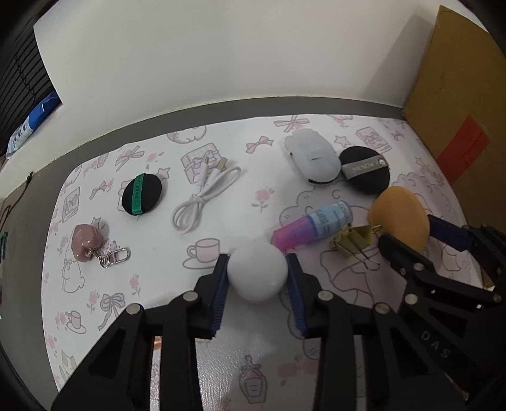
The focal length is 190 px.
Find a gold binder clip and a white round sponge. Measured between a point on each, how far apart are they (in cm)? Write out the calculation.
Gold binder clip: at (353, 242), depth ≈ 11.2 cm
White round sponge: at (258, 272), depth ≈ 10.2 cm
Gap across the image ≈ 6.2 cm
Depth gap = 11.2 − 10.2 = 1.0 cm
Straight-line distance = √(gap across the image² + depth gap²) = √(6.2² + 1.0²) = 6.3 cm
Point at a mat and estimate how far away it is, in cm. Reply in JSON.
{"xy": [221, 364], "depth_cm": 9.6}
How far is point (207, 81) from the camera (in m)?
0.20
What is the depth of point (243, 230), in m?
0.14
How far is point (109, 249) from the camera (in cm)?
13.2
